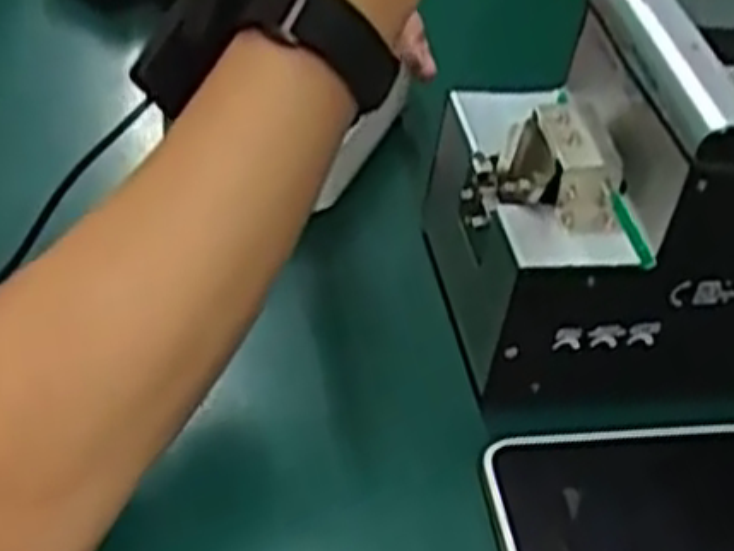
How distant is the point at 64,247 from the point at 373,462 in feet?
0.674

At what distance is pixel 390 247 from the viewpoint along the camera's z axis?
61.6 centimetres

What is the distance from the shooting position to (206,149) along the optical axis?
1.311ft

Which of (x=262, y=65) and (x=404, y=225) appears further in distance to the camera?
(x=404, y=225)

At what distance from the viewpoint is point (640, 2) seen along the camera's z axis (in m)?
0.495

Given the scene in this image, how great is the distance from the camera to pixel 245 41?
0.422 metres

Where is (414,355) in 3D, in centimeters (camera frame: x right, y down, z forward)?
(2.3, 3.8, 57.6)

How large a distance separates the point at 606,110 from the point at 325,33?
0.160 m

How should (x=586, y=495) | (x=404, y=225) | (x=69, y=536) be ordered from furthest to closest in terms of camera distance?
(x=404, y=225) → (x=586, y=495) → (x=69, y=536)

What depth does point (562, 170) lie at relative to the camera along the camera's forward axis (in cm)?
48.3

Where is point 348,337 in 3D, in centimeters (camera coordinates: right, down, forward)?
(-0.9, 3.1, 59.3)

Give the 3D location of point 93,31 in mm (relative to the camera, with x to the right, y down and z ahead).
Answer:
(-162, -145, 712)

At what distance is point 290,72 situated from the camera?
0.404 m

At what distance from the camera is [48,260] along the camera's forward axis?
0.387 meters

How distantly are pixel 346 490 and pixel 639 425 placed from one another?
5.08 inches

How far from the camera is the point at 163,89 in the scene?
1.431ft

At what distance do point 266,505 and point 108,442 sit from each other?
12.9 centimetres

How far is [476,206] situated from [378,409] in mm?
114

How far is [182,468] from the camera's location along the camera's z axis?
0.508 m

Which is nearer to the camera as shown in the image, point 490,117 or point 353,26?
point 353,26

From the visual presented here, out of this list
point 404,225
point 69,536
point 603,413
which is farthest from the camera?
point 404,225

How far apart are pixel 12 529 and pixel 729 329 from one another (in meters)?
0.297

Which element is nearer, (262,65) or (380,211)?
(262,65)
